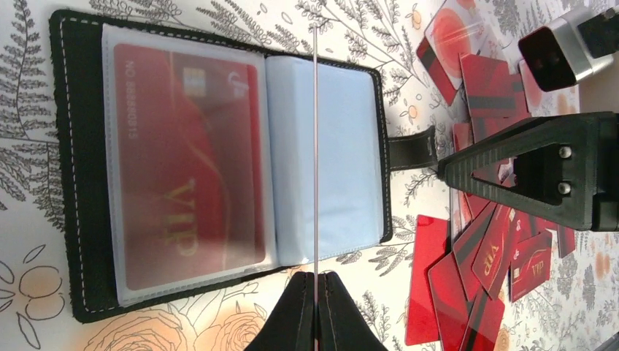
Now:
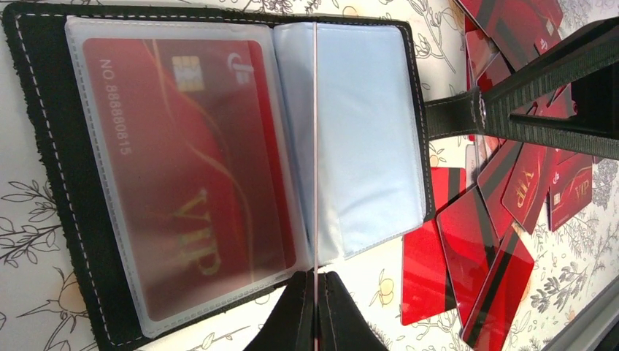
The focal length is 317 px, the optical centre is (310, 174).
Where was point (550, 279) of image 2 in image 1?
[523, 347]
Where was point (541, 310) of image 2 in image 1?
out of view
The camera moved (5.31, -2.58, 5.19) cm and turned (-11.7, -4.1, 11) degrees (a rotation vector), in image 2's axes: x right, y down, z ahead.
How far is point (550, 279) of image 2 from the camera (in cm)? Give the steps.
In image 1: (523, 347)
Lens distortion: small
With the camera's turn undone = (523, 347) rotated by (11.7, 4.1, -11) degrees = (563, 234)
Parallax in y = 234 - 279 = -45 px
Pixels from centre = 234 - 174 = 60 px
Depth = (focal length * move down - pixels from centre * move ahead) / parallax = (317 * (-2.58) - 60 * 5.19) / (-45) = (-817.86 - 311.4) / (-45) = -1129.26 / (-45) = 25.1 cm
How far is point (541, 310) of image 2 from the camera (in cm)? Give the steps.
In image 1: out of view, so can't triangulate
Depth ≈ 25.3 cm
